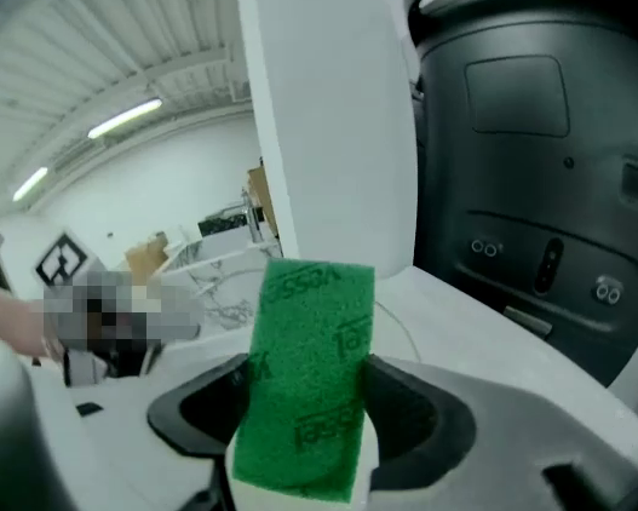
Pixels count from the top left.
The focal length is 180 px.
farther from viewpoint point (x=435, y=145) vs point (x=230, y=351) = Point (x=435, y=145)
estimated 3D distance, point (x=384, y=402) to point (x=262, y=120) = 15.6 inches
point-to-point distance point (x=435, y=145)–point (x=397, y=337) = 14.3 inches
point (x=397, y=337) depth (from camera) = 8.8 inches
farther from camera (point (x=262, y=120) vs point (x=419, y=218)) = Point (x=419, y=218)
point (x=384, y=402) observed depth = 2.5 inches
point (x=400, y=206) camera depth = 12.2 inches
